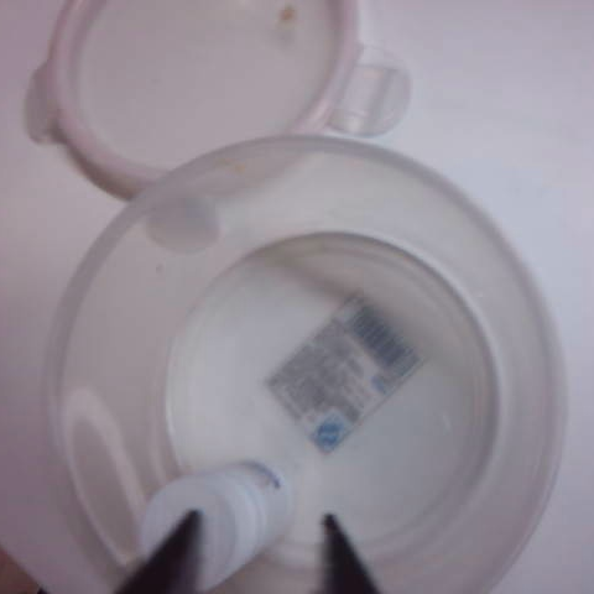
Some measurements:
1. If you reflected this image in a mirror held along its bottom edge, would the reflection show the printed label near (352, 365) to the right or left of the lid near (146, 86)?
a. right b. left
a
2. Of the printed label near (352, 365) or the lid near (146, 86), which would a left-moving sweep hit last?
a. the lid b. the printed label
a
